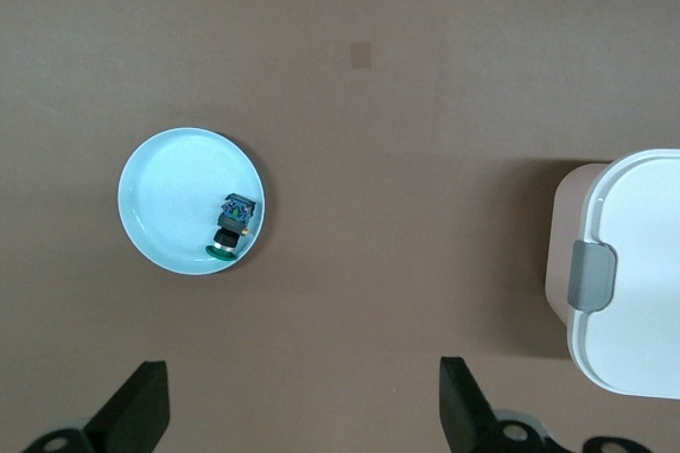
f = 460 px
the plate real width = 18.5 centimetres
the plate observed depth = 58.3 centimetres
